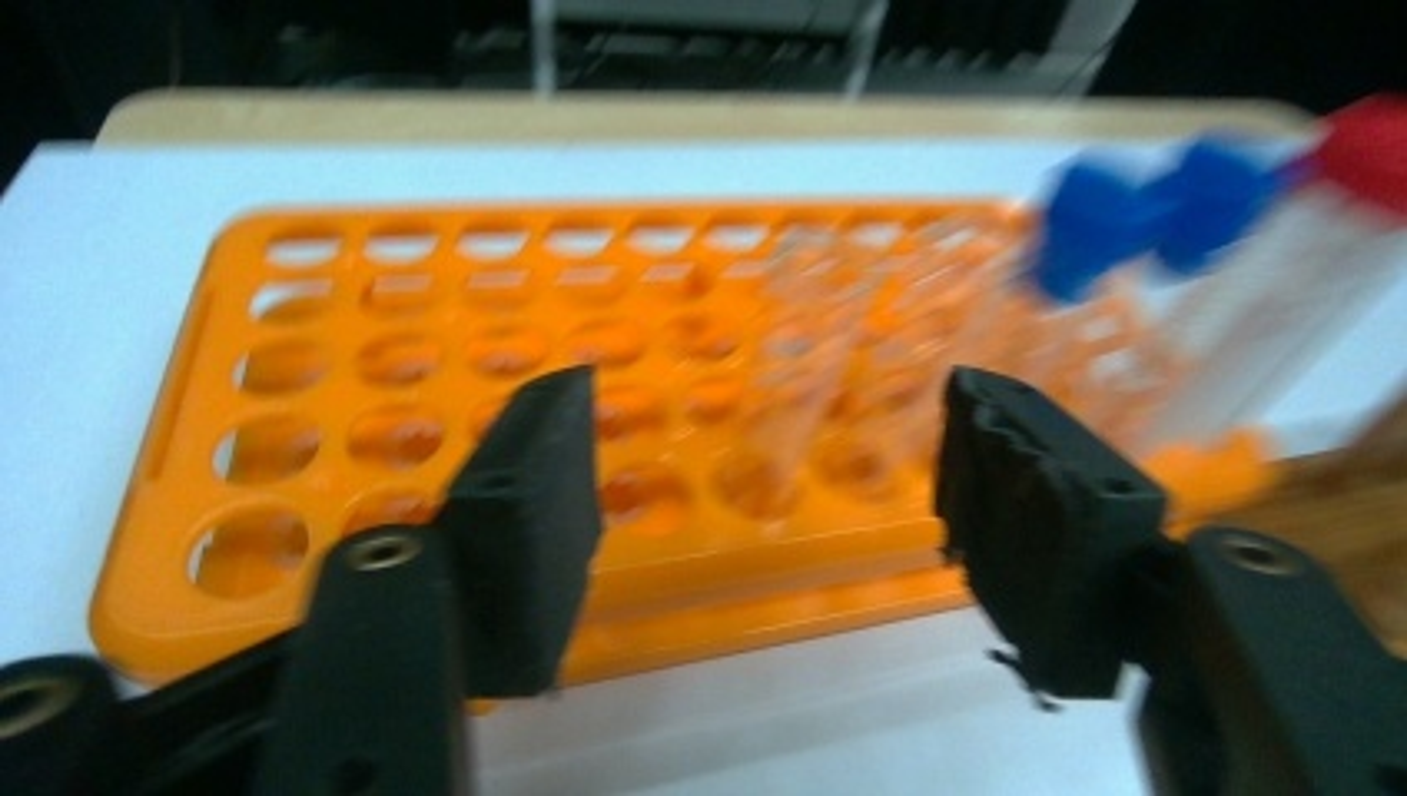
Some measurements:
If a plate must go to the left of both the blue cap at (1100, 223) and the red cap at (1362, 157) in the image, which one must it go beside, the blue cap at (1100, 223) or the red cap at (1362, 157)?
Options: the red cap | the blue cap
the blue cap
If the red cap at (1362, 157) swapped spots with whatever lies at the centre of the frame, would the red cap at (1362, 157) head left or right?
Options: left | right
left
If this photo were mirrored left to right, would the blue cap at (1100, 223) end up on the right half?
Options: no | yes
no
